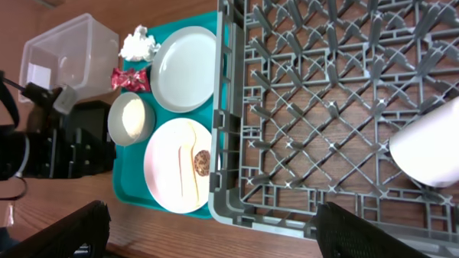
Along the approach direction, how far is the white cup at (428, 144) past the fingertips in inches? Leave out the unit.
6.1
Is the large grey plastic dishwasher rack at (336, 79) less than 10 inches from where the fingers end?
no
Align with the white cup at (428, 144): left or right?
right
